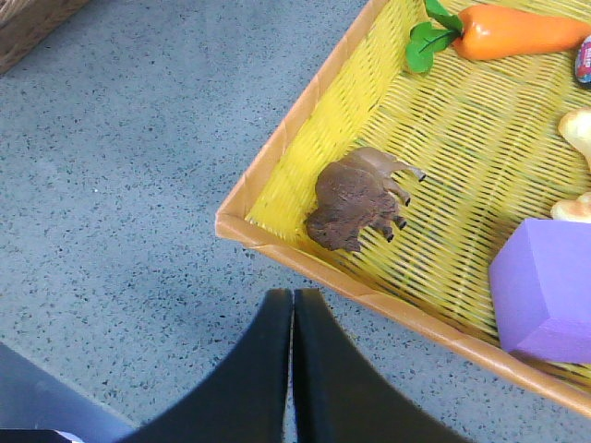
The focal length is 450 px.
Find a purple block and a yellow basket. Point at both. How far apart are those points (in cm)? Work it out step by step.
Purple block: at (545, 291), depth: about 22.9 cm
Yellow basket: at (305, 101), depth: about 26.9 cm
Gap across the image: about 15.8 cm
Depth gap = 26.9 - 22.9 = 4.0 cm
Distance = sqrt(gap across the image^2 + depth gap^2) = sqrt(15.8^2 + 4.0^2) = 16.3 cm
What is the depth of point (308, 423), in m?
0.061
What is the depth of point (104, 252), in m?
0.298
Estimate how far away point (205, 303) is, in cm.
28.5
